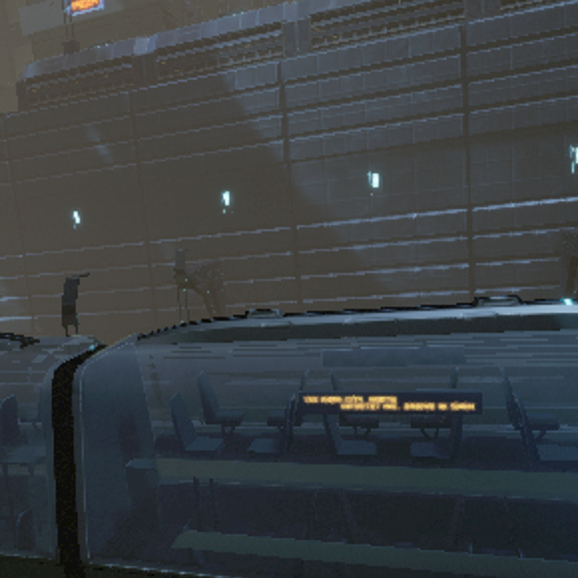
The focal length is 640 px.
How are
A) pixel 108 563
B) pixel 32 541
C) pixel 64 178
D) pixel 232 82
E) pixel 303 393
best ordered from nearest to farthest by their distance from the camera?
pixel 303 393
pixel 108 563
pixel 32 541
pixel 232 82
pixel 64 178

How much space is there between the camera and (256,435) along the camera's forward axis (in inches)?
378

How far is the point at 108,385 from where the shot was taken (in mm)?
9010

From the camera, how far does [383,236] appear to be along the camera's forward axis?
955 inches

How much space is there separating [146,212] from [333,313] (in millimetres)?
18816

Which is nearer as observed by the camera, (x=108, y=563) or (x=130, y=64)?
(x=108, y=563)

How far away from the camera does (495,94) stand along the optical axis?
75.9 feet

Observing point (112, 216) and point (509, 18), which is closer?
point (509, 18)

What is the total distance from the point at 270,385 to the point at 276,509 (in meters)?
14.5

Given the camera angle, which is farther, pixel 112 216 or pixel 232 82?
pixel 112 216

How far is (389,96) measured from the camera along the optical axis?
2369 centimetres

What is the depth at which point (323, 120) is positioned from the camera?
2404cm

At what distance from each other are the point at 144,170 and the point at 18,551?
19069 millimetres

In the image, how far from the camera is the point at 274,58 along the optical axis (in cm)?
2442

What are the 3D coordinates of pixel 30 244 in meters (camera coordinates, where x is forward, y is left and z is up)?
(26.80, 11.51, 2.02)

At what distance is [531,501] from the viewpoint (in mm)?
9746

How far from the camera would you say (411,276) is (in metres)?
24.3

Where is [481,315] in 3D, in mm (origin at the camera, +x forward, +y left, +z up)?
(7986, -2107, -335)

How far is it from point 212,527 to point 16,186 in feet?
68.3

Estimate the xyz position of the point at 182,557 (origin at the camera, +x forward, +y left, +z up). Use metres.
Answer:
(9.62, 1.68, -4.19)

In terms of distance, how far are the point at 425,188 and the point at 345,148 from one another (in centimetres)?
309

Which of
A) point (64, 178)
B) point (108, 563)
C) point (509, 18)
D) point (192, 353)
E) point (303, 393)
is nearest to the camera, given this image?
point (303, 393)

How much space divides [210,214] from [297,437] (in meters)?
17.0
